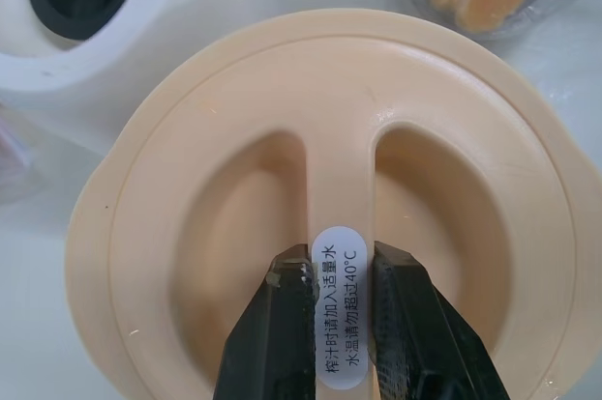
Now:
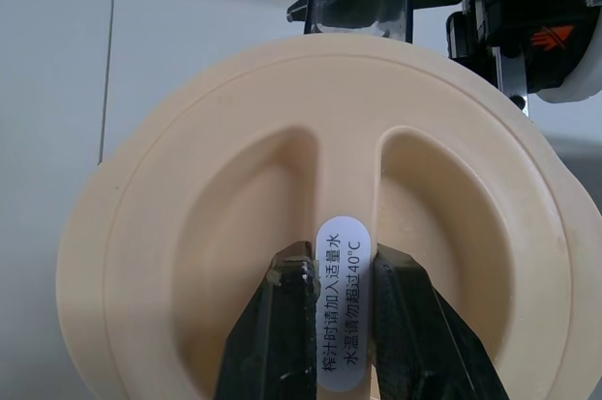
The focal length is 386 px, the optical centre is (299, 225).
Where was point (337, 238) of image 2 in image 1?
moved
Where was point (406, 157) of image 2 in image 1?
moved
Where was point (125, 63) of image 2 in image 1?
out of view
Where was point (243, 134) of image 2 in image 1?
moved
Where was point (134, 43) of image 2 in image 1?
out of view
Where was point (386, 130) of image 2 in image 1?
moved
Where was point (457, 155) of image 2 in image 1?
moved
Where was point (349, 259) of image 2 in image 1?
moved
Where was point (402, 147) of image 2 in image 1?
moved
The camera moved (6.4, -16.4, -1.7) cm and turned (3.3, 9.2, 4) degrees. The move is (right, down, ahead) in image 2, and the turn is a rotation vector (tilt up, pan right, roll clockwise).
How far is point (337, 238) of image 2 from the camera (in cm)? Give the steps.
In image 1: it moved, so can't triangulate
Depth by eye ≈ 9.3 cm
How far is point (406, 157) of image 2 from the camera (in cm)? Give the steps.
In image 1: it moved, so can't triangulate
Depth by eye ≈ 10.8 cm
